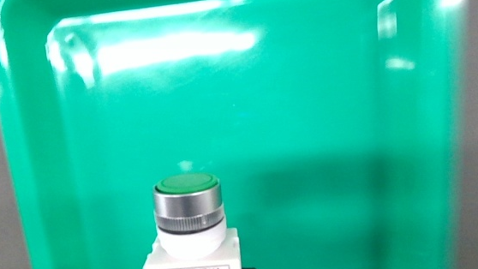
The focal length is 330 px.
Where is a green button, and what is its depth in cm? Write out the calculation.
Position in the image: (182, 184)
Endpoints: (156, 186), (217, 181)
Apparent span = sqrt((217 - 156)^2 + (186 - 181)^2) = 61 px
True span: about 2.6 cm
Distance from the camera = focal length * true span / apparent span = 330 * 2.6 / 61 = 14.1 cm
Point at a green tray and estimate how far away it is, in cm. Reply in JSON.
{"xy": [300, 84], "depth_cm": 20.9}
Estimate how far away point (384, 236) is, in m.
0.225
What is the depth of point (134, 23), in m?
0.208
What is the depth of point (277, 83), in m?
0.210
